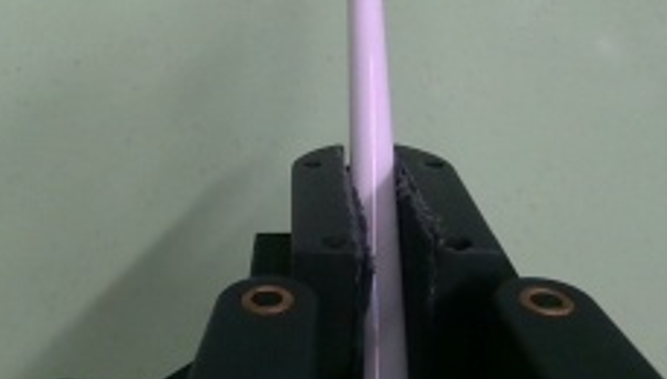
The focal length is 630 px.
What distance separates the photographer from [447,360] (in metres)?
0.07

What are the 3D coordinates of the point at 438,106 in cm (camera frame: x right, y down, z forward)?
(2.7, -2.1, 16.2)

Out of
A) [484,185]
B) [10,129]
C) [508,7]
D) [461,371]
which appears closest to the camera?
[461,371]

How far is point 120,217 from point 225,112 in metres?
0.03

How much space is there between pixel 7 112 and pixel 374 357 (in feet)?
0.34

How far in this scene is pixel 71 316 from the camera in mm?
124

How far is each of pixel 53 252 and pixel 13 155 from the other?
0.078 feet

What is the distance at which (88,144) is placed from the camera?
0.451 feet

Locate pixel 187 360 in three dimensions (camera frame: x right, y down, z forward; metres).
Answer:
(-0.029, 0.034, 0.126)

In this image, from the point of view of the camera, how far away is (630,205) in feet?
0.53

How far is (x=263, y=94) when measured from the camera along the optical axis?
0.15 m

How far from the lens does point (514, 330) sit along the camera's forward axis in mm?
61

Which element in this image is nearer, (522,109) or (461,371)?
(461,371)

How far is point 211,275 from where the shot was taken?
133 millimetres

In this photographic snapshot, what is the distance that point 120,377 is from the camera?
0.399 ft

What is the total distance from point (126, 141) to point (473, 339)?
9.6 cm

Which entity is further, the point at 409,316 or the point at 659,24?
the point at 659,24

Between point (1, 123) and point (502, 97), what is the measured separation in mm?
122

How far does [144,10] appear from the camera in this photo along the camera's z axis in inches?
6.05

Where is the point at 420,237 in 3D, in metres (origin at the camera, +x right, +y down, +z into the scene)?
(0.010, 0.006, 0.077)

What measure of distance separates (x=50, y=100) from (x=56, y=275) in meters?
0.04

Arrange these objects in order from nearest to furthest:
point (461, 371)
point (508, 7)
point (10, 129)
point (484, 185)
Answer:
point (461, 371)
point (10, 129)
point (484, 185)
point (508, 7)

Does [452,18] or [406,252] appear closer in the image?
[406,252]
